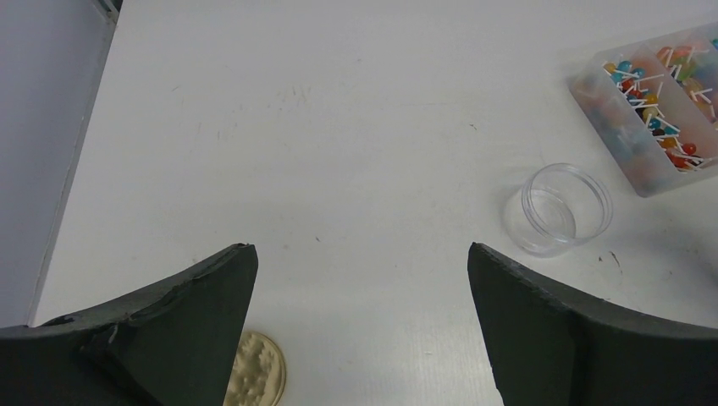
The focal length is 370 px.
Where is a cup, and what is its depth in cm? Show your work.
Pixel: (560, 209)
Opposite edges: (522, 248), (593, 178)
Apparent size = √((593 - 522)² + (248 - 178)²) = 100 px
Physical size ≈ 10.2 cm
Distance = focal length × physical size / apparent size = 370 × 10.2 / 100 = 37.7 cm
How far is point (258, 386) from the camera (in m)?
0.34
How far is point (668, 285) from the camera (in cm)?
37.8
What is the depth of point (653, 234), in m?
0.40
